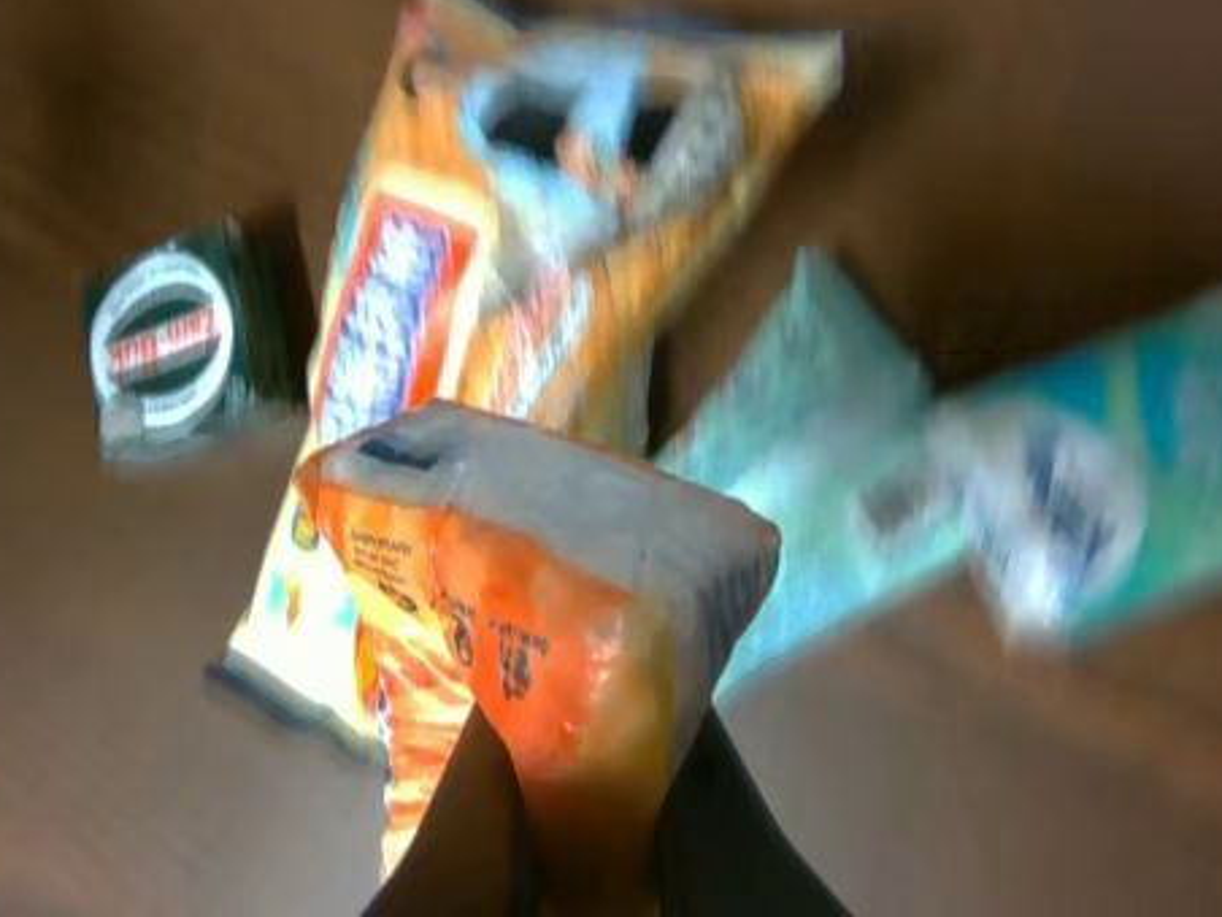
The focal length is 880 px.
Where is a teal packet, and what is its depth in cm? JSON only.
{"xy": [1158, 461], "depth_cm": 17.6}
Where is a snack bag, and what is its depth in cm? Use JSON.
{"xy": [577, 566], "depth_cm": 7.6}
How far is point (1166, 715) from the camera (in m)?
0.201
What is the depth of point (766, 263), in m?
0.239
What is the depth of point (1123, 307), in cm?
21.1
